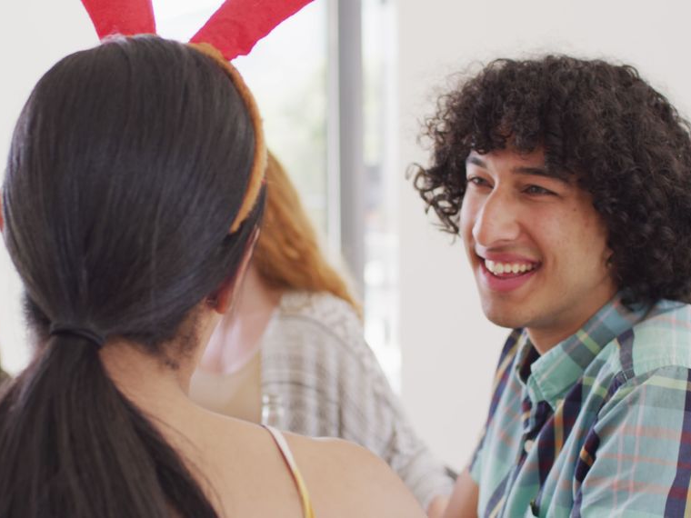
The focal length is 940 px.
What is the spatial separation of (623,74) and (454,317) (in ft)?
6.38

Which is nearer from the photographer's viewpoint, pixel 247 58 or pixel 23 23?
pixel 23 23

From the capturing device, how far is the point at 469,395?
3335 mm

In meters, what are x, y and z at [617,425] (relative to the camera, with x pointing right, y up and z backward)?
(0.32, -0.20, -1.13)

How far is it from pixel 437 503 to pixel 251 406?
408mm

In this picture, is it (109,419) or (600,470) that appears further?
(600,470)

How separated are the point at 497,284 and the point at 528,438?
225mm

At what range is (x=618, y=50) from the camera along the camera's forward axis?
2.96 m

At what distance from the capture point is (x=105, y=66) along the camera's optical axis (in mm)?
732

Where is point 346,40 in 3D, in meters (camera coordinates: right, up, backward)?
(0.01, 0.87, -3.72)

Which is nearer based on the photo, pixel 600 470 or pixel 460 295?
pixel 600 470

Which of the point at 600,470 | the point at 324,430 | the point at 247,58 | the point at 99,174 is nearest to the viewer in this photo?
the point at 99,174

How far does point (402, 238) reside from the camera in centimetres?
339

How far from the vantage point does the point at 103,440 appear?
2.31 feet

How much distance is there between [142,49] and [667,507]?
772 mm

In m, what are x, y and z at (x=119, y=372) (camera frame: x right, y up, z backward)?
(-0.18, -0.09, -0.76)

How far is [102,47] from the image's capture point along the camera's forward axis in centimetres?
75

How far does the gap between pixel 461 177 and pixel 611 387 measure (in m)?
0.56

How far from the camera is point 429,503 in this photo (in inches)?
68.7

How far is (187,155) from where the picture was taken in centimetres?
71

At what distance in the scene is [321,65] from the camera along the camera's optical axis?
3796 millimetres

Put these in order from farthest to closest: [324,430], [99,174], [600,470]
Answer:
[324,430], [600,470], [99,174]

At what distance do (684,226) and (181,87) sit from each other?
95 centimetres
